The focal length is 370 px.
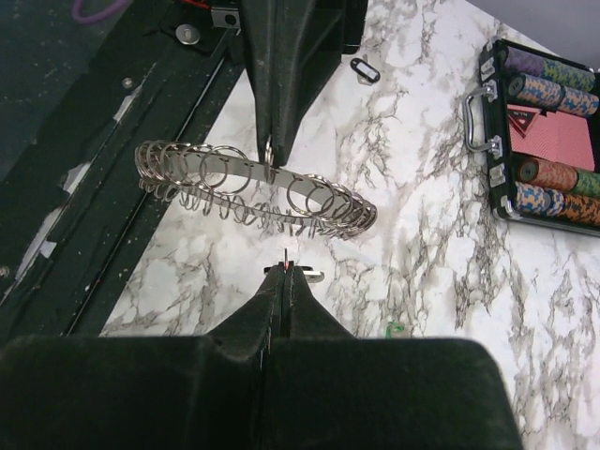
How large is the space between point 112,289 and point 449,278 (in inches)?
15.65

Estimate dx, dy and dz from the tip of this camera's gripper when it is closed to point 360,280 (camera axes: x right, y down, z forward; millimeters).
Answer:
(76, 45, 293)

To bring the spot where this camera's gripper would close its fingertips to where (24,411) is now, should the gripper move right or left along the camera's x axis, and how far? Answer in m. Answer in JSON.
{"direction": "left", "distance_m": 0.017}

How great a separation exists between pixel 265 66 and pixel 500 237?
1.582ft

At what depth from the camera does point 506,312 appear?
1.594ft

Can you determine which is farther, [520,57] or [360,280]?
[520,57]

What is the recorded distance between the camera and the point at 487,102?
1.811 ft

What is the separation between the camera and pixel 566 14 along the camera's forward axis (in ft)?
2.058

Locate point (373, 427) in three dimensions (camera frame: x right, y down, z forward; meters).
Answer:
(0.006, 0.016, 0.030)

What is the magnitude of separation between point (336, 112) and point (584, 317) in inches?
18.02

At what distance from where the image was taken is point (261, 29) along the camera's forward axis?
0.138 meters

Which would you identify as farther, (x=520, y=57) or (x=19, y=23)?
(x=520, y=57)

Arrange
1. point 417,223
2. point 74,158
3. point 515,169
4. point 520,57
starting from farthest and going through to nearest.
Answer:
point 520,57, point 515,169, point 417,223, point 74,158

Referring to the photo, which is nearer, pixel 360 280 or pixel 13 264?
pixel 13 264

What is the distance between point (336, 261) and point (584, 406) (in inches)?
15.26

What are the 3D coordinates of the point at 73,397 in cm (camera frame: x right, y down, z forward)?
(-2.0, 1.5, 3.1)

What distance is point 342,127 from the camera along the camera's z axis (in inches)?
19.44

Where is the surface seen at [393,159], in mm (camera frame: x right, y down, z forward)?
(124, -92, 502)

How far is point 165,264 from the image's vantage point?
388mm

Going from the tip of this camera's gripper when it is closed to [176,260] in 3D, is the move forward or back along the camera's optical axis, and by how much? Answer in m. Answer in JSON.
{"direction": "forward", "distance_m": 0.243}

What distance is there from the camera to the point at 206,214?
0.400 m

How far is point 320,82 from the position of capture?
178mm

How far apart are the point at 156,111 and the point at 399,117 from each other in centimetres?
32.6

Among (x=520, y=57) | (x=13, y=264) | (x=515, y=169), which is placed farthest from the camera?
(x=520, y=57)

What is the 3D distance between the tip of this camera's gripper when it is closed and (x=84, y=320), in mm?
302

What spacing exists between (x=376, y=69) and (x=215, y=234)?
0.335m

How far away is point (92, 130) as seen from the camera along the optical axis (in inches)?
15.84
